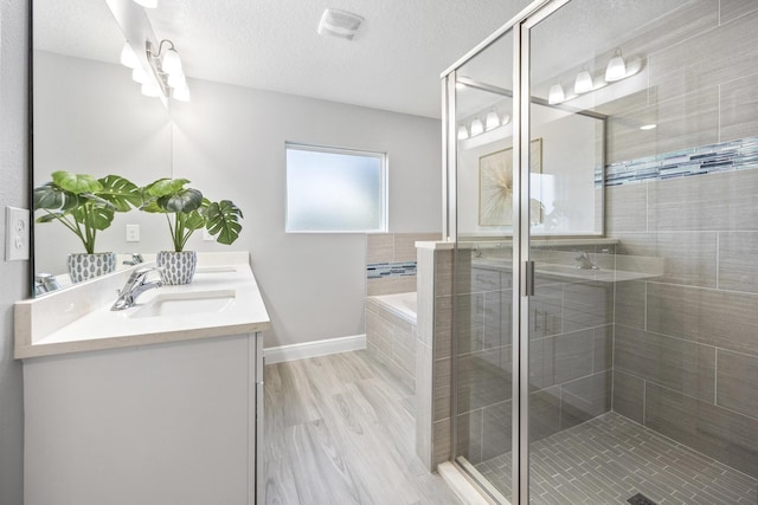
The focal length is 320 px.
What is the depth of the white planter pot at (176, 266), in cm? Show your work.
Edge pixels: (156, 266), (196, 266)
Physical size ≈ 20.5 cm
Size in pixels = 196 − 156 = 40 px
Distance from the camera = focal length × physical size / size in pixels = 320 × 20.5 / 40 = 164.0 cm
